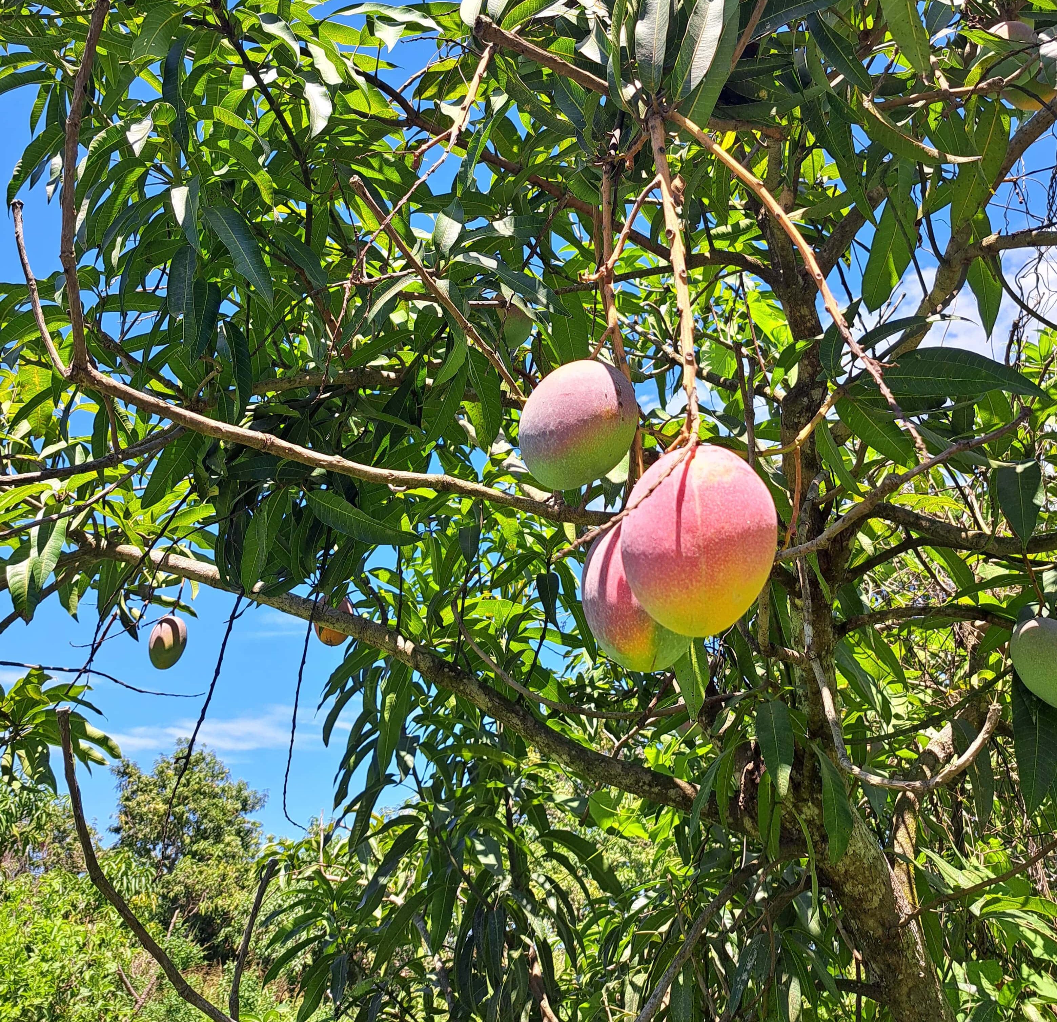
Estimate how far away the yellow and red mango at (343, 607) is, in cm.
285.9
